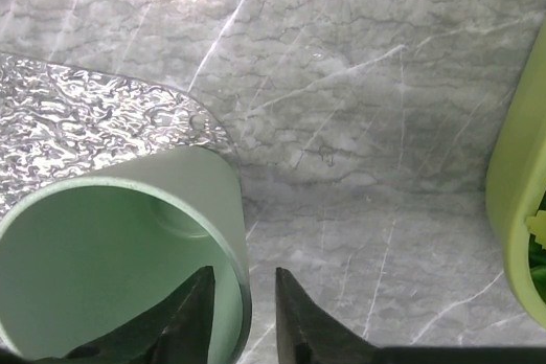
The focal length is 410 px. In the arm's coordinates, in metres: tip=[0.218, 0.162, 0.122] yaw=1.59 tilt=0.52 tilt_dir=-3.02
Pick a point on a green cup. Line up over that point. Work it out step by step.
Green cup: at (104, 259)
Spot straight below the gripper: (242, 276)
Offset right in the image ≈ -0.068 m
Offset up in the image ≈ -0.011 m, after correcting for the viewing angle (in raw pixels, the point is above the landing spot)
Image right, in the arm's axes = (cos(yaw), sin(yaw)) = (cos(1.59), sin(1.59)) = (-0.019, 1.000)
Image up, in the arm's axes = (-sin(yaw), cos(yaw)) = (-1.000, -0.019)
Move = offset right × image right + offset up × image up = -0.068 × (-0.019, 1.000) + (-0.011) × (-1.000, -0.019) = (0.012, -0.068) m
Goal = tip + move = (0.218, 0.162) + (0.012, -0.068) = (0.230, 0.094) m
Length of the move = √(0.012² + (-0.068)²) = 0.069 m
Already lined up (within 0.02 m)? 0.069 ≥ 0.02, so no
